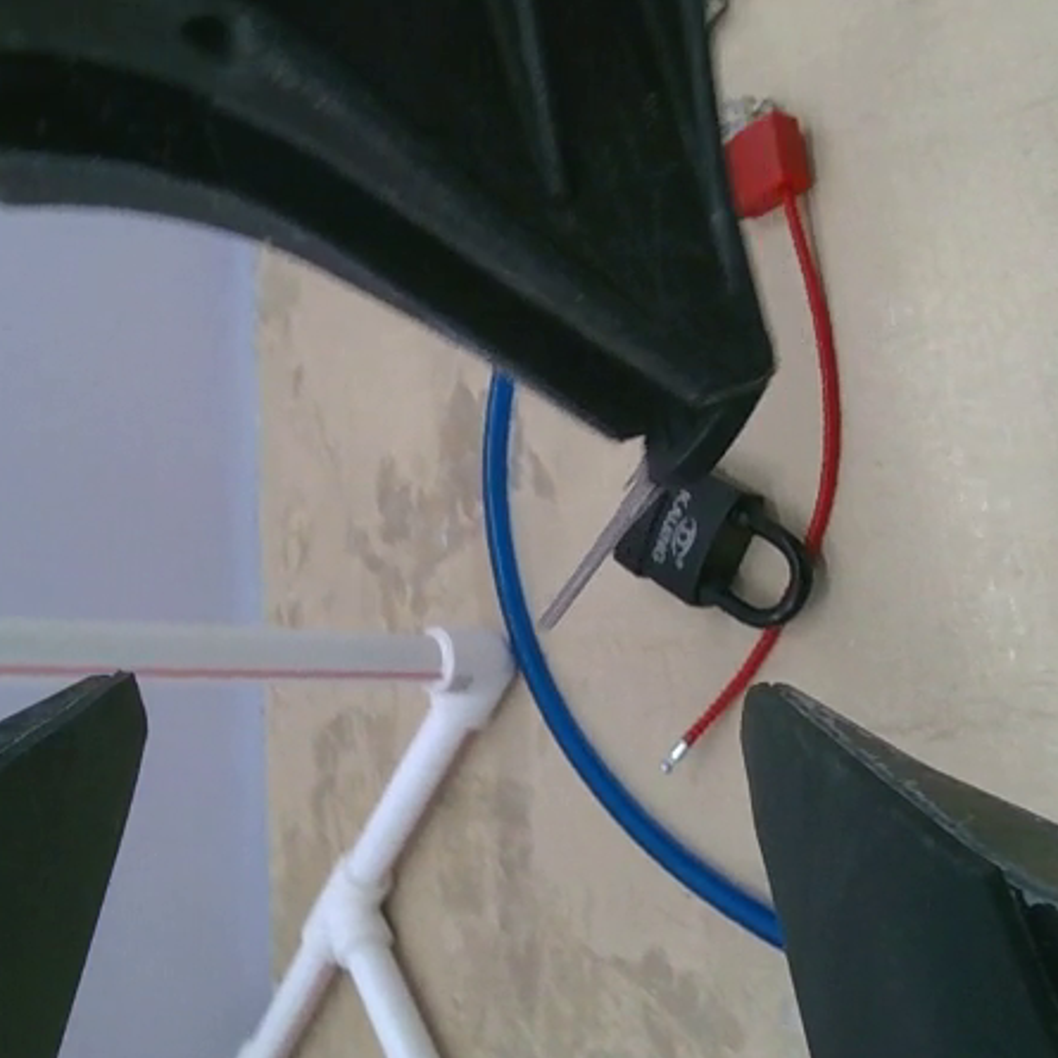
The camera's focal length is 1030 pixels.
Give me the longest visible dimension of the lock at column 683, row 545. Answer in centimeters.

7.5

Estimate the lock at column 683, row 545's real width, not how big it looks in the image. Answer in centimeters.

5.1

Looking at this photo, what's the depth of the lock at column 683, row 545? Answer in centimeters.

41.7

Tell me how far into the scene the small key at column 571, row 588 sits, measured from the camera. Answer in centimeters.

49.5

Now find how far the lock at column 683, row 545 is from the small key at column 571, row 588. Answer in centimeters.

9.0

